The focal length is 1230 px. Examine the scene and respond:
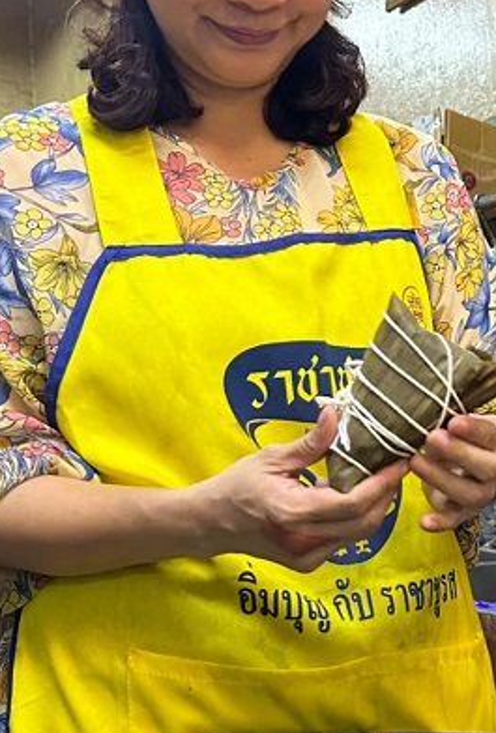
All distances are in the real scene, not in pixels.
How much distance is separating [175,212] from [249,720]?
1.49ft

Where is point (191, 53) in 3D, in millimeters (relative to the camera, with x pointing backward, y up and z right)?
(-1147, 284, -50)

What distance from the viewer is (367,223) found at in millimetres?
1184

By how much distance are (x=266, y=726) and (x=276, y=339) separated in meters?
0.33

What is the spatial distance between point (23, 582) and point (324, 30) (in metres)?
0.63

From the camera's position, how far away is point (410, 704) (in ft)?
3.43

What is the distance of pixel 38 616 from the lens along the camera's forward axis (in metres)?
1.06

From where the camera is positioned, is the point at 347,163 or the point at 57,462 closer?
the point at 57,462

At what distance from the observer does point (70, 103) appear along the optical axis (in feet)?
3.91

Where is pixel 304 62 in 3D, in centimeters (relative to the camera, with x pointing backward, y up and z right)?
(-125, 30, 6)

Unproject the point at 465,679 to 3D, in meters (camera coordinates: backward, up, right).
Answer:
(-1.09, -0.28, 0.20)

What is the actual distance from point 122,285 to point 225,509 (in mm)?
264

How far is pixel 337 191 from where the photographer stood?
1198 mm

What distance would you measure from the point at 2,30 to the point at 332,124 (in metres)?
6.56

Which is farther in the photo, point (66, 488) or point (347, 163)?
point (347, 163)

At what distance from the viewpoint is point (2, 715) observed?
112 cm

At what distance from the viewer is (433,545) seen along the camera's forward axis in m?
1.10

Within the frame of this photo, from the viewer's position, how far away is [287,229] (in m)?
1.15

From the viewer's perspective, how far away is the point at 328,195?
3.91 ft

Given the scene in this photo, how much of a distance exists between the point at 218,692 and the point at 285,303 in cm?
34
